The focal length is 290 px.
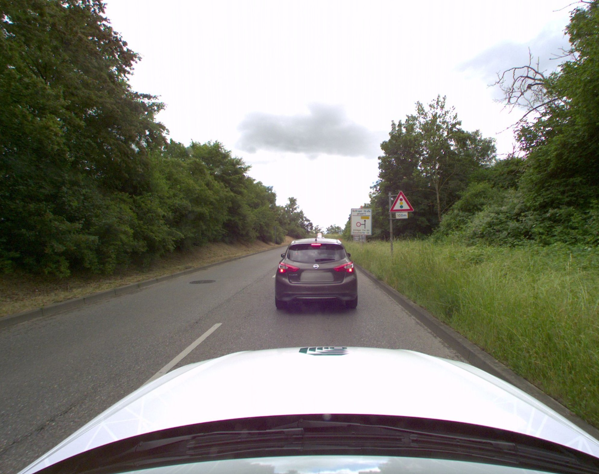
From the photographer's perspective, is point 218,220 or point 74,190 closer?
point 74,190

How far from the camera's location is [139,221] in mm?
11699

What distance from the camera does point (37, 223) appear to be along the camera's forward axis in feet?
27.1

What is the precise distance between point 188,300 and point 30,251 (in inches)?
210

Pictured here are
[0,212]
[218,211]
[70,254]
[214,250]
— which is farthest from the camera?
[214,250]

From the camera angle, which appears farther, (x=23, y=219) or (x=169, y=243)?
(x=169, y=243)

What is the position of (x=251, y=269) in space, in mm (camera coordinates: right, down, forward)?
(-2232, 1508, 14126)

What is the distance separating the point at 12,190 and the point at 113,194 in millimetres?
3097

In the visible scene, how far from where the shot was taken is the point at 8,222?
8.64 m

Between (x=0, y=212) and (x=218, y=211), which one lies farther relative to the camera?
(x=218, y=211)

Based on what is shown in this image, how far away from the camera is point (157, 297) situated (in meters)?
7.74

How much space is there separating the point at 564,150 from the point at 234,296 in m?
13.7

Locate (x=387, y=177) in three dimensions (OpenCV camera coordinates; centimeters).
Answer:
(899, -600, 2920)

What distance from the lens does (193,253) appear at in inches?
720

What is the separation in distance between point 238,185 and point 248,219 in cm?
419

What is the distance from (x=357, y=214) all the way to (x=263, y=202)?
20.6 m

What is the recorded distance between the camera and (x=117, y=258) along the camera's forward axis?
1054 cm

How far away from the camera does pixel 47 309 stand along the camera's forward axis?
248 inches

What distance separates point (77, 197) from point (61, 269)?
2.19 metres

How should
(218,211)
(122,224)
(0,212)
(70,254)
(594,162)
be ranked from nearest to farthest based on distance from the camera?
(0,212) < (70,254) < (122,224) < (594,162) < (218,211)

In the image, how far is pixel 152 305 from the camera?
6.84 meters

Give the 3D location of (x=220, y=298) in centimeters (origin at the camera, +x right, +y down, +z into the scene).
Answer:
(-195, 153, 754)

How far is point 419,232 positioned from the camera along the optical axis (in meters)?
28.5
